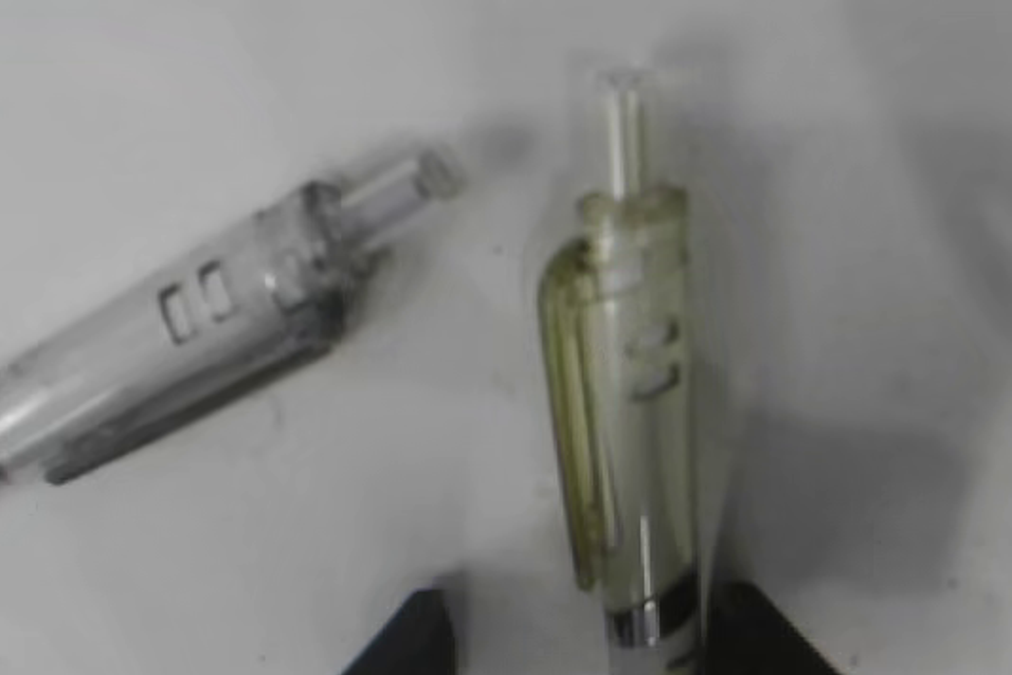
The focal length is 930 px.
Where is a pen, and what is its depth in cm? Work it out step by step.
Location: (256, 302)
Edges: (176, 262), (248, 387)
Span in pixels = √((248 − 176)² + (387 − 262)²) = 144 px
Real span ≈ 1.5 cm
Distance from the camera = focal length × real span ÷ span in pixels = 930 × 1.5 ÷ 144 = 9.7 cm
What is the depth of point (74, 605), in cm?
12.4
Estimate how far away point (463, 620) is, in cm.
12.3
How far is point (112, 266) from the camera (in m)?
0.102
